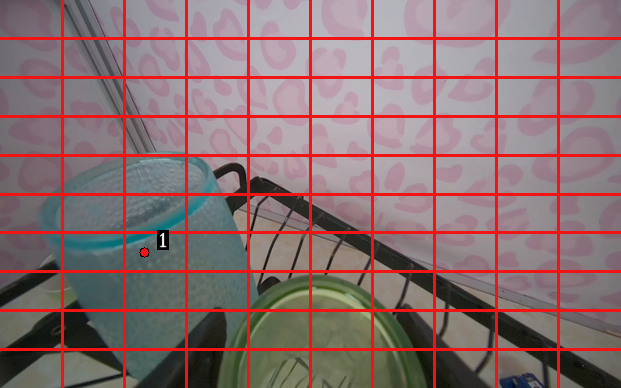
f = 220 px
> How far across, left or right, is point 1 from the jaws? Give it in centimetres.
Left: 5.4 cm.
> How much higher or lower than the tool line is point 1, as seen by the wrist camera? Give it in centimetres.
Up: 3.9 cm.
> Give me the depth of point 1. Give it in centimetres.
7.3 cm.
